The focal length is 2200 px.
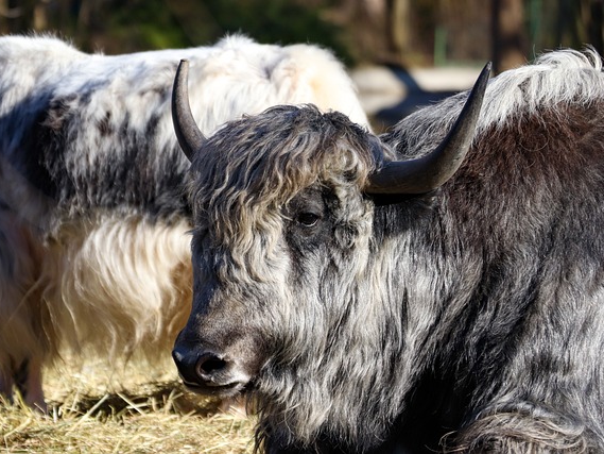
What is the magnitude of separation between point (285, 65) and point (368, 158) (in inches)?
168

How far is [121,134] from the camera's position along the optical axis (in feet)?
36.2

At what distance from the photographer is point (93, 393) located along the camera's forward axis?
1222 centimetres

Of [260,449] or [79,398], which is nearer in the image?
[260,449]

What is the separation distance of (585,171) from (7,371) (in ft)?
17.1

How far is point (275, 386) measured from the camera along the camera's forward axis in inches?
280

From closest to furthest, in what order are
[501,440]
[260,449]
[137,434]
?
1. [501,440]
2. [260,449]
3. [137,434]

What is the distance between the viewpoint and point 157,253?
10.9 metres

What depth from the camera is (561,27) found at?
114 feet

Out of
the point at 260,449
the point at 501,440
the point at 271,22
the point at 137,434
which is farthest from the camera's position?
the point at 271,22

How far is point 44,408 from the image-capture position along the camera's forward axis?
11.4m

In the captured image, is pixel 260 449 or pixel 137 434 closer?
pixel 260 449

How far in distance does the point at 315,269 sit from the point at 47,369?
6041mm

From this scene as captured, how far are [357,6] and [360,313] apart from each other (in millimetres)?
51794

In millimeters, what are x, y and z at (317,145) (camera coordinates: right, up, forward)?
(51, 260, 6988)

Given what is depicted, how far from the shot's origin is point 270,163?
6884 mm

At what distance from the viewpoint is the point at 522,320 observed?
278 inches

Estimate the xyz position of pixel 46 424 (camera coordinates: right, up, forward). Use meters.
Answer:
(-1.21, -0.93, 10.37)

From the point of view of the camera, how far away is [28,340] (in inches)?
459

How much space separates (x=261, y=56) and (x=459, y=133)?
5.09m

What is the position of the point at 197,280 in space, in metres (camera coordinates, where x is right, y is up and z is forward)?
(-0.34, -0.17, 7.10)

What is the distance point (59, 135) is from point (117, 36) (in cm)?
1923
